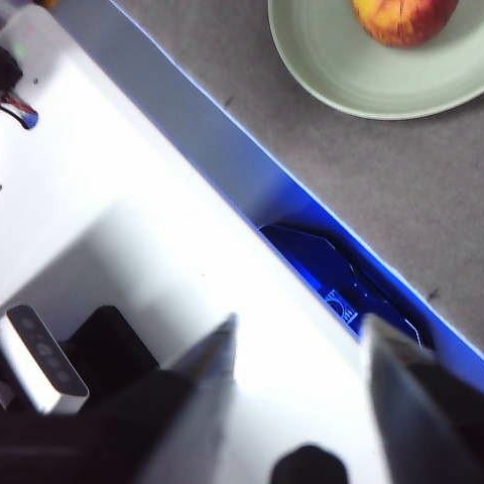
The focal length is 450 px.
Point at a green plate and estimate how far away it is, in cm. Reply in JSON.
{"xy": [369, 80], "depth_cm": 33.7}
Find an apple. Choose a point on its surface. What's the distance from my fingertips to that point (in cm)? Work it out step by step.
Where the fingertips would meet: pixel (302, 328), depth ≈ 13.4 cm
Apple: pixel (396, 22), depth ≈ 29.3 cm
Ahead = object depth − fingertip depth = 29.3 − 13.4 = 15.9 cm
Right of the fingertips ≈ 6.1 cm
Down from the fingertips ≈ -16.6 cm
Distance = √(ahead² + right² + down²) = √(15.9² + 6.1² + (-16.6)²) = 23.8 cm
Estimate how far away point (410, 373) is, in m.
0.10
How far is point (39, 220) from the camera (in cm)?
40.8
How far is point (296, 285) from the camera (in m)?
0.34
